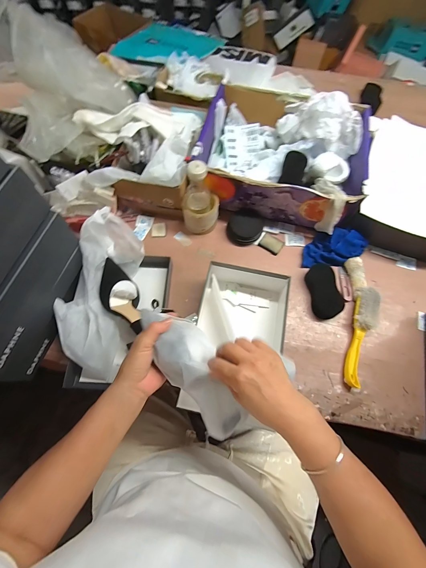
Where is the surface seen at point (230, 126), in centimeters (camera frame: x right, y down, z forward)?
(5.3, -46.3, 74.7)

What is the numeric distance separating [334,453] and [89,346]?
0.448m

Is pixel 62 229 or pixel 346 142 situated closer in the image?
pixel 62 229

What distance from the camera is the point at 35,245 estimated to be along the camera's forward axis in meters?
0.450

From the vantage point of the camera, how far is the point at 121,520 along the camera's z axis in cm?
28.1

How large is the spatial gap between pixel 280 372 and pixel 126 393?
8.11 inches

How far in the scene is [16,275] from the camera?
0.428 metres

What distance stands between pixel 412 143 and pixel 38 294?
3.194ft

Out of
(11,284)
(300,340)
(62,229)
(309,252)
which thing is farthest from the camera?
(309,252)

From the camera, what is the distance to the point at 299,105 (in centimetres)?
68.8

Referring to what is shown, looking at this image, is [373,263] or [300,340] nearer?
[300,340]

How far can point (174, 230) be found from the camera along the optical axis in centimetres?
68.3

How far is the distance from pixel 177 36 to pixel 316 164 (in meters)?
0.896

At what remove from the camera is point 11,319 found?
1.436 feet

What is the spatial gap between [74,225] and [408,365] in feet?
2.765

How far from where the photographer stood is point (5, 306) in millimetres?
420

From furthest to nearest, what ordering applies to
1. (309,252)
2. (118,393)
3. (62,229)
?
(309,252) > (62,229) > (118,393)

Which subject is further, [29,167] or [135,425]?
[29,167]

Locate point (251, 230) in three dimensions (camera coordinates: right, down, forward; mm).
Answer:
(100, -141, 663)

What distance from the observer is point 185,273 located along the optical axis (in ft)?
2.083

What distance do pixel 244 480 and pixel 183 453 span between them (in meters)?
0.114

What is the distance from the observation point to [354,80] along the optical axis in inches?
35.00

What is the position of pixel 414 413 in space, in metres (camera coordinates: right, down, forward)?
(0.410, 0.263, 0.514)
